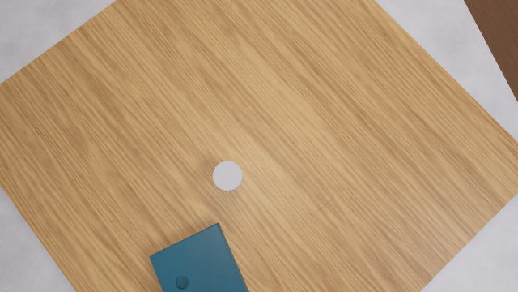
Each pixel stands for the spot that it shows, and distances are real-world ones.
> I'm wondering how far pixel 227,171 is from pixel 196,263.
8.7 centimeters
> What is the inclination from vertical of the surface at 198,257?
90 degrees
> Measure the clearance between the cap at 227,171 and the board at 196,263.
3.1 centimeters
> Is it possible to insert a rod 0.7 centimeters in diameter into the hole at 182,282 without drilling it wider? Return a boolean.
true
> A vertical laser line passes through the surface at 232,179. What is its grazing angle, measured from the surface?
90 degrees
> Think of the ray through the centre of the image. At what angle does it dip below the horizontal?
81 degrees
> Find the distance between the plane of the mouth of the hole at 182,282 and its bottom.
0.5 centimeters
